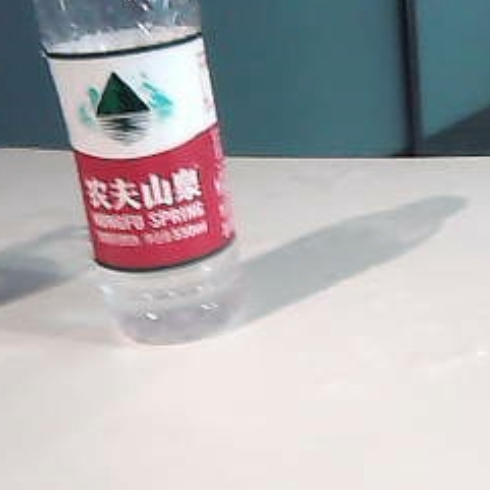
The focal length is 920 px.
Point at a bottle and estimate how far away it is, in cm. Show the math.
Position in the image: (116, 9)
Edge pixels: (62, 105), (208, 76)
Size in the image = sqrt((208 - 62)^2 + (105 - 76)^2) = 149 px
Physical size: about 6.0 cm
Depth = focal length * physical size / size in the image = 920 * 6.0 / 149 = 37.0 cm
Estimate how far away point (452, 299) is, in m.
0.444
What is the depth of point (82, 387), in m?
0.394
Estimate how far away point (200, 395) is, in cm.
37.9
